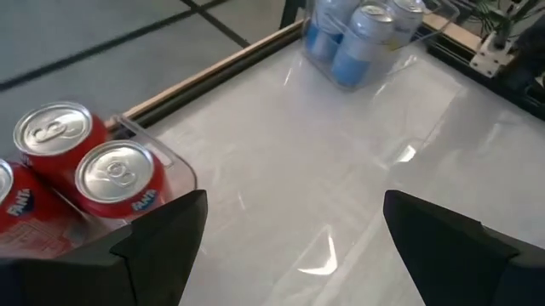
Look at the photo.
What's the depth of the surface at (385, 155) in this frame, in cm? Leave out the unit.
41.4

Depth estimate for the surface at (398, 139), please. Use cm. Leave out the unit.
43.6

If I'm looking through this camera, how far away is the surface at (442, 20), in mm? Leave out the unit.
637

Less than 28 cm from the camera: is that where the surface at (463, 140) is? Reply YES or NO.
NO

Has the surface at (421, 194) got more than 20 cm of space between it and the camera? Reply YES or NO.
YES

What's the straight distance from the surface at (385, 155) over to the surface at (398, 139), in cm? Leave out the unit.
4.5

